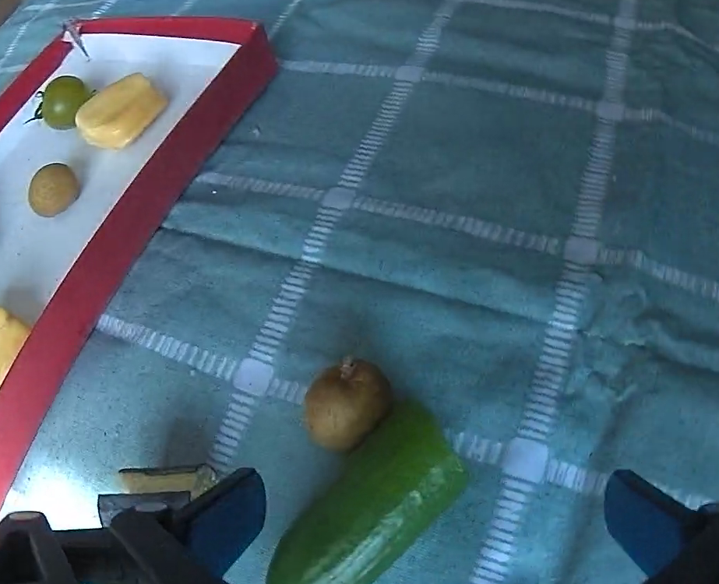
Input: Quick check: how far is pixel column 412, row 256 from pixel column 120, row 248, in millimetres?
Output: 131
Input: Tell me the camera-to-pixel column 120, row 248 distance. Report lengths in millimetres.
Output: 247
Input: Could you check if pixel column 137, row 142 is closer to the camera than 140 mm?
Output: no
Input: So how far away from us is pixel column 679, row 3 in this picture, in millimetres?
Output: 300
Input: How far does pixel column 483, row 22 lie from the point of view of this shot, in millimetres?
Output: 311
